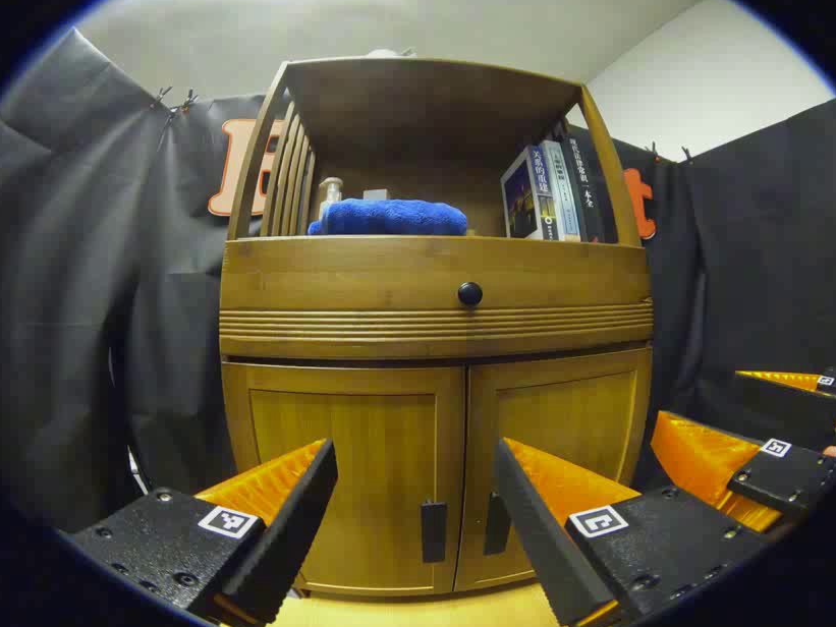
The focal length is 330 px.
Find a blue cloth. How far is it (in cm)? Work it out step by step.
Position in the image: (356, 217)
Edge pixels: (324, 216), (465, 217)
Span in pixels = √((465 − 324)² + (217 − 216)²) = 141 px
Physical span ≈ 17.1 cm
Depth = focal length × physical span / span in pixels = 330 × 17.1 / 141 = 40.0 cm
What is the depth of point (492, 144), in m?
0.70
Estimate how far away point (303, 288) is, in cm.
31.7
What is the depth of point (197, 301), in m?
0.59
